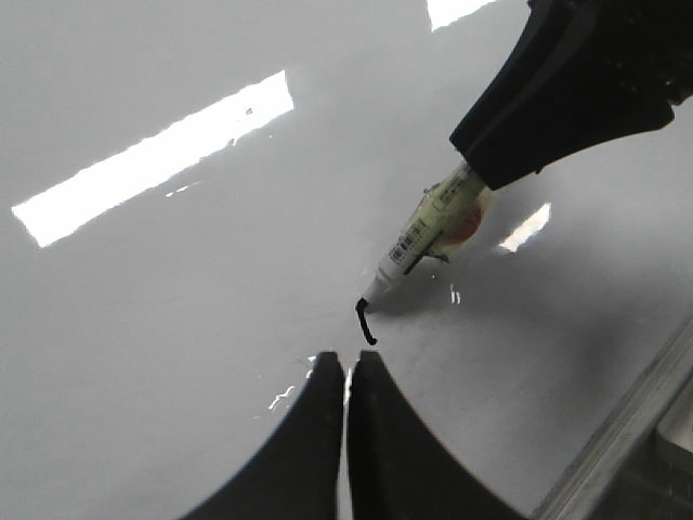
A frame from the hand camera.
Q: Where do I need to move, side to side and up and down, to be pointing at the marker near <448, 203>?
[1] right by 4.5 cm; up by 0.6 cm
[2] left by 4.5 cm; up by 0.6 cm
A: 1
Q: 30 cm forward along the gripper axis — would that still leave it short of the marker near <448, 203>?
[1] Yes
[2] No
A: 2
